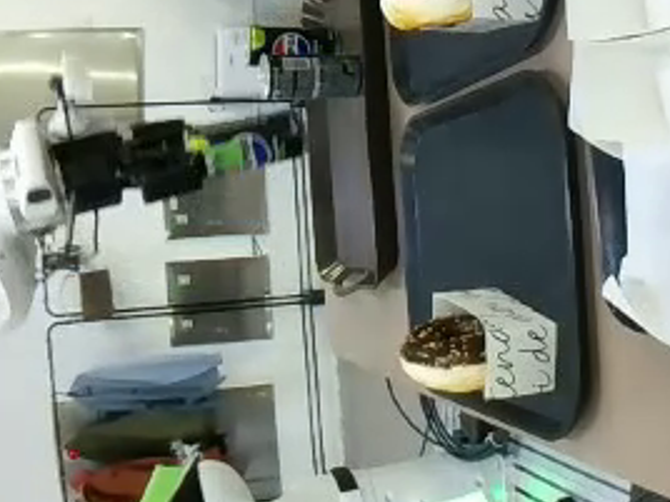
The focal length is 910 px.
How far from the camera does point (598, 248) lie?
560 millimetres

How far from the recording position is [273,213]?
11.535 ft

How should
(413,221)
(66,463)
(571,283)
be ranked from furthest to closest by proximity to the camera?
(66,463)
(413,221)
(571,283)

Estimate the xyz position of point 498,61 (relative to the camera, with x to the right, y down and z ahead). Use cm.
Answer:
(11.6, -13.6, 63.5)

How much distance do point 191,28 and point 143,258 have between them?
0.925 meters

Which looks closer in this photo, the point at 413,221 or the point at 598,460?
the point at 598,460

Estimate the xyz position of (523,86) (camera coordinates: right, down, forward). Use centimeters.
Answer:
(12.7, -11.2, 60.1)

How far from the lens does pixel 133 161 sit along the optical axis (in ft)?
2.615

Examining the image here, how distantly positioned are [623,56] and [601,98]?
1.19 inches

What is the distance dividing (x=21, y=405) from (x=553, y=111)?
3259mm

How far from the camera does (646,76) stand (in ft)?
1.392

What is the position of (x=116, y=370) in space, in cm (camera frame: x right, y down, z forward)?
(-85.1, 46.4, 345.4)

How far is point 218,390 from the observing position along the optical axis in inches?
138.34

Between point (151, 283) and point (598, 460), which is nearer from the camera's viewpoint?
point (598, 460)

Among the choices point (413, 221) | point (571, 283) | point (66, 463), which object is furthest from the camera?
point (66, 463)

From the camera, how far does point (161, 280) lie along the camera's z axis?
3.463m

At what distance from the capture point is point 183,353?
3.489m

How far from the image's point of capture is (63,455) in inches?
135.73

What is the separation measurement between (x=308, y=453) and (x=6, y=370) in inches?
48.84

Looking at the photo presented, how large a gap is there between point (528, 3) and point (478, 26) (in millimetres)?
49

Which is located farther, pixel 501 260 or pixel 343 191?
pixel 343 191

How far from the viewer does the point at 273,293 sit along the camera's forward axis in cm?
352.5

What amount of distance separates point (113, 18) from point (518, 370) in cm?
322.1
